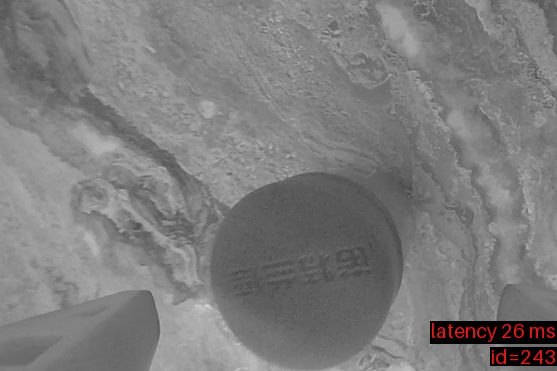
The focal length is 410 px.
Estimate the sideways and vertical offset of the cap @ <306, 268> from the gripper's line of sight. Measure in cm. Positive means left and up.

0.5, 0.1

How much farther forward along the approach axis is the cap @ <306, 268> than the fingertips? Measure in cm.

1.2

